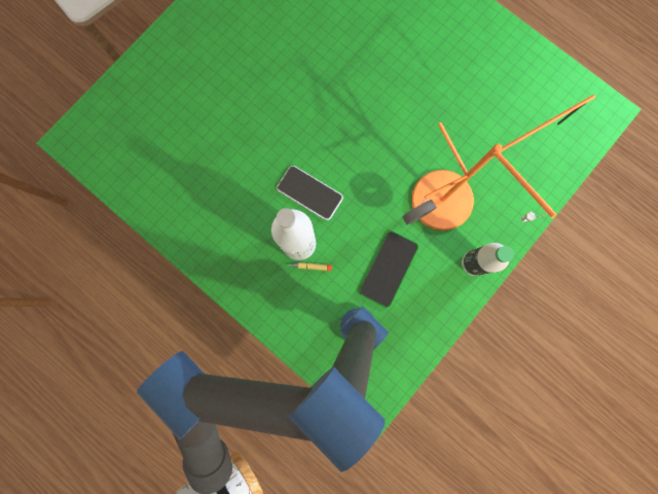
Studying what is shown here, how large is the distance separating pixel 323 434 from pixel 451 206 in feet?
2.402

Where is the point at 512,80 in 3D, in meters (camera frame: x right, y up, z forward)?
(0.436, 0.395, 1.052)

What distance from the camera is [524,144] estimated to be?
103.2 cm

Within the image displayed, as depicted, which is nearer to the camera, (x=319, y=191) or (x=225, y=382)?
(x=225, y=382)

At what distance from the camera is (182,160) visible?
1031 millimetres

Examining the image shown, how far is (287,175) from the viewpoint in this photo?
40.01 inches

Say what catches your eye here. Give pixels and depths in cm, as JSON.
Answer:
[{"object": "phone", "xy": [389, 269], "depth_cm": 98.7}, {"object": "bottle", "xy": [294, 234], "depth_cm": 77.1}]

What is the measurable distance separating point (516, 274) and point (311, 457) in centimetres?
99.6

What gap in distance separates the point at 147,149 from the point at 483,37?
2.770 feet

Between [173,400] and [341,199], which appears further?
[341,199]

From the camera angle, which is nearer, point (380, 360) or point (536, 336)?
point (380, 360)

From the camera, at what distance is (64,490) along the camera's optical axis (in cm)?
155.0

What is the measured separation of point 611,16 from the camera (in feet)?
5.822

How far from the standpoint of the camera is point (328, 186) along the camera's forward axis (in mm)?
1013

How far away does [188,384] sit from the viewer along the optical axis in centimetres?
43.8

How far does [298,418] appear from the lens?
0.376 metres

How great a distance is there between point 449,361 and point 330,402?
1334 mm

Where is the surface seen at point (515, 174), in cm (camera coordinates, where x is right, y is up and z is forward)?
(27.8, 10.8, 65.9)
